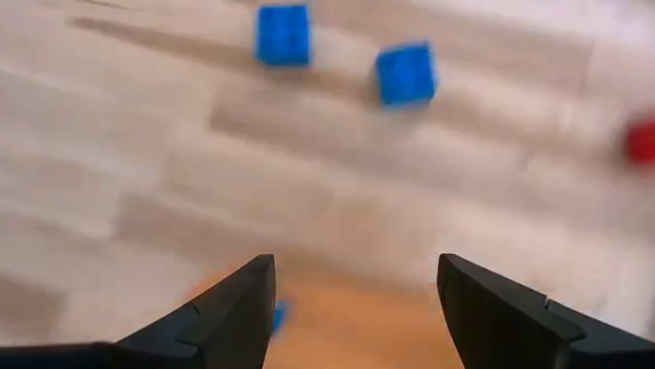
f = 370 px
### Shifting the small blue block near x=282, y=21 which way, right or left in the camera view, would widen the horizontal gap between it and the blue cube near x=404, y=62?
left

### Spin the picture half a turn in its own plane. Which side of the small blue block near x=282, y=21 is the blue cube near x=404, y=62 on then, left or right?
left

